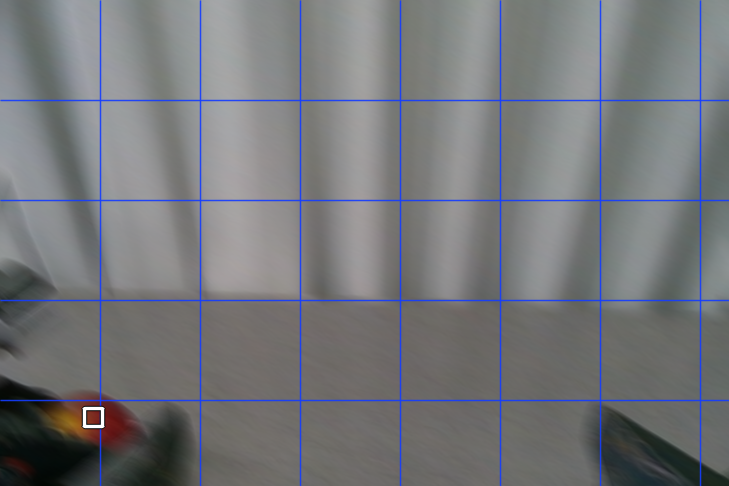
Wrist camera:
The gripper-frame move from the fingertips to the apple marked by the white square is 18.4 centimetres to the left, 17.8 centimetres down and 19.2 centimetres forward.
